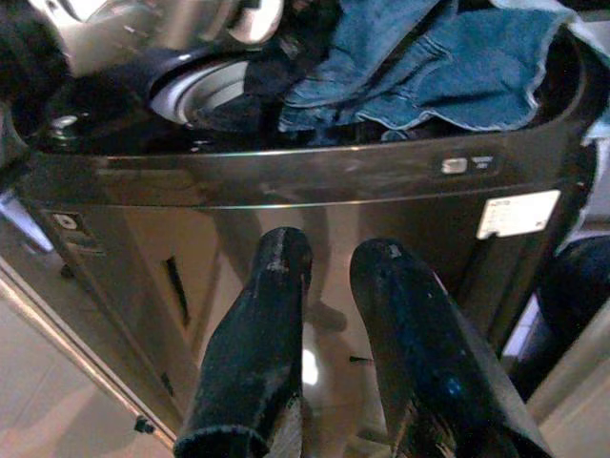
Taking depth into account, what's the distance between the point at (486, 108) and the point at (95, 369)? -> approx. 55.9 centimeters
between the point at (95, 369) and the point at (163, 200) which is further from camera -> the point at (95, 369)
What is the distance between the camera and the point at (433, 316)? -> approx. 6.4 centimeters
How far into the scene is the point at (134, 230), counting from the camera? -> approx. 35.7 centimeters
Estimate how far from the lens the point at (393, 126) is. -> approx. 31.0 centimeters
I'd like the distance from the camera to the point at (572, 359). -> approx. 40.9 centimeters
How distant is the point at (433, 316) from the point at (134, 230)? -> approx. 34.3 centimeters
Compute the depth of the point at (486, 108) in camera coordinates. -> approx. 28.3 centimeters
